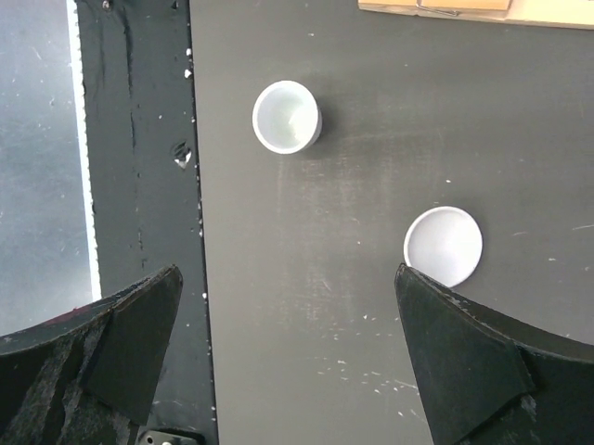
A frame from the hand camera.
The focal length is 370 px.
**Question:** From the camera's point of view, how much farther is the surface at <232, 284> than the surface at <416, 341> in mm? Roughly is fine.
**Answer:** The distance from the camera to the surface at <232, 284> exceeds that to the surface at <416, 341> by 176 mm.

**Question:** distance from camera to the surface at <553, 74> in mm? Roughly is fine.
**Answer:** The camera's distance to the surface at <553, 74> comes out to 214 mm.

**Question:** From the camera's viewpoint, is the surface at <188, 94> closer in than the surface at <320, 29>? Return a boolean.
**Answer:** false

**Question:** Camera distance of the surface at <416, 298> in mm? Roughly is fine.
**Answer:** As far as I can tell, the surface at <416, 298> is 126 mm from the camera.

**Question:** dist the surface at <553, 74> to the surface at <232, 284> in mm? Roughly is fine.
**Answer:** Between the surface at <553, 74> and the surface at <232, 284>, the distance is 263 mm.

